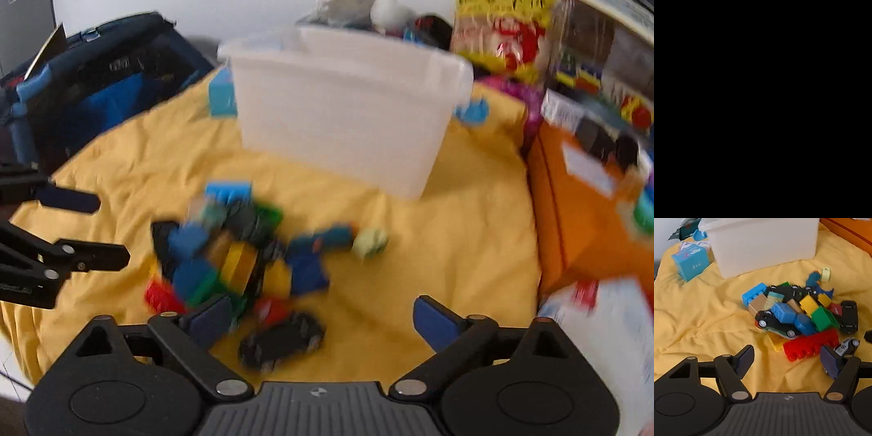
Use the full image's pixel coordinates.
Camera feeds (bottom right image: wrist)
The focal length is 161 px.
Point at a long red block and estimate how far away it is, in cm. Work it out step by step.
Position in the image: (810, 345)
Edge pixels: (784, 352), (838, 337)
Apparent size = √((838 - 784)² + (352 - 337)²) = 56 px
True size ≈ 7.5 cm
Distance from the camera = focal length × true size / apparent size = 161 × 7.5 / 56 = 21.6 cm
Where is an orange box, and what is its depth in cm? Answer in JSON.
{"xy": [862, 229], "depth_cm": 39.8}
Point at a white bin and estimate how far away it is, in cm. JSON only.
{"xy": [763, 237], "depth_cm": 30.7}
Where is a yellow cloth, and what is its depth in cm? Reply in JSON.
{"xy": [690, 313], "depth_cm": 27.0}
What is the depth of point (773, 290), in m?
0.275
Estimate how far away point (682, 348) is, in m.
0.221
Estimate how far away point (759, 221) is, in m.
0.275
